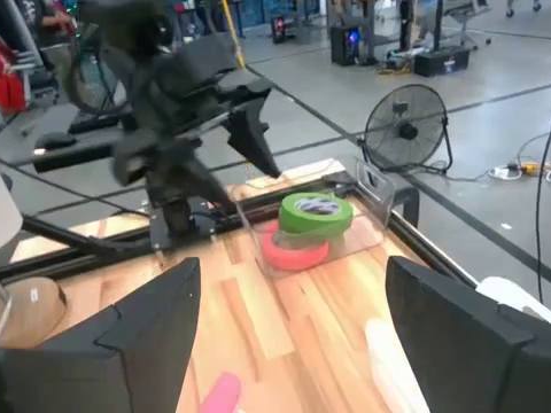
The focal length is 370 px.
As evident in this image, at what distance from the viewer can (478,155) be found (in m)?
2.607

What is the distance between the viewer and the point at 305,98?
415.4 cm

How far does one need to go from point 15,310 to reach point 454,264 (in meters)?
0.692

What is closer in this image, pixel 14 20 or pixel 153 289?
pixel 153 289

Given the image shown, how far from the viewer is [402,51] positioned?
189.61 inches

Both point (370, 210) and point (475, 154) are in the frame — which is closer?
point (370, 210)

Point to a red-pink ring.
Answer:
[296, 249]

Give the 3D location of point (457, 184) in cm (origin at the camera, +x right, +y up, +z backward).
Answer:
(112.7, 13.9, -235.2)

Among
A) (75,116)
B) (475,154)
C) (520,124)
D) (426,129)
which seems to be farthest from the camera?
(520,124)

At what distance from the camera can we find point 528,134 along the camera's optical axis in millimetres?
2761

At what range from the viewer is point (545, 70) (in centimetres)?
386.9

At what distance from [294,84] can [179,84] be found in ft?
15.131

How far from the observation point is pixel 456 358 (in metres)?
0.075

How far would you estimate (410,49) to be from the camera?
4768 millimetres

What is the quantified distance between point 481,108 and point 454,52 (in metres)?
1.310

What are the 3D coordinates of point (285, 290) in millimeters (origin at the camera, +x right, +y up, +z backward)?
(15, -134, -591)

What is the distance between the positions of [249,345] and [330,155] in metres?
2.509

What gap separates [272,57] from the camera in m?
5.766
